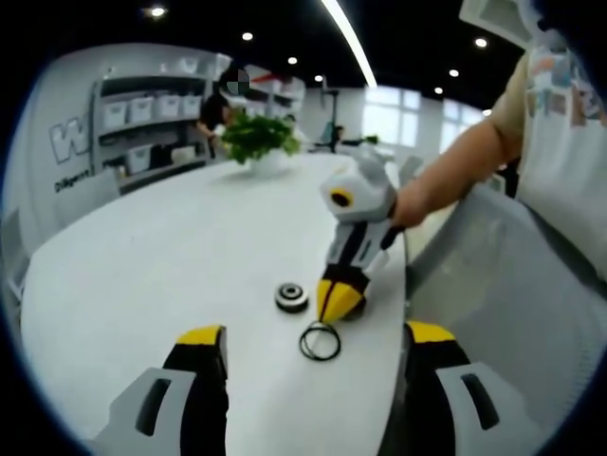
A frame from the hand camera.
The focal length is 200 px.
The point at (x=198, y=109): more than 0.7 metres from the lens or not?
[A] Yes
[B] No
A
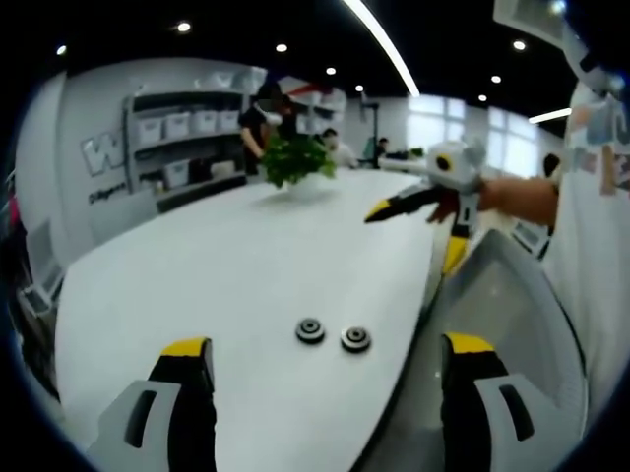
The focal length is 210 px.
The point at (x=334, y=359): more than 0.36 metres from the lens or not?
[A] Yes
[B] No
B
